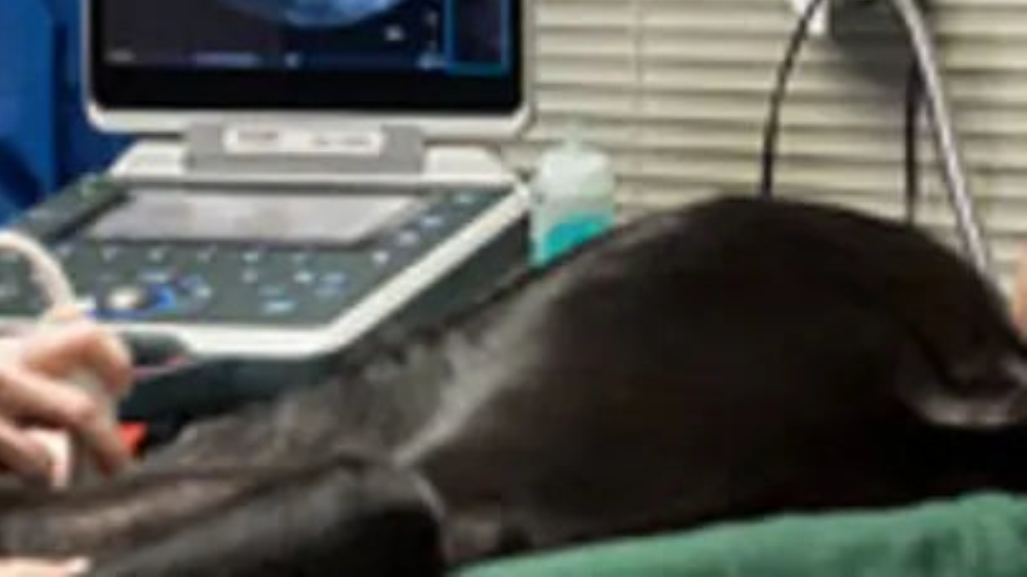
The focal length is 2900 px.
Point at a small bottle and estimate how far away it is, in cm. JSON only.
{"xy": [570, 198], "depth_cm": 234.5}
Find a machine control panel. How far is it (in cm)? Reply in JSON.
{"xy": [203, 269], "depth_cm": 211.0}
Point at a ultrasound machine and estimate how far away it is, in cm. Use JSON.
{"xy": [287, 74], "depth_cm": 235.1}
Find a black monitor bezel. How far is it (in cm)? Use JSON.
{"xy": [299, 84], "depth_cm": 235.0}
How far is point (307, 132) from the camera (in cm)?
234.0
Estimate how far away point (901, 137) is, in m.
2.781
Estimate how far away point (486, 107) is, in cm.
231.1
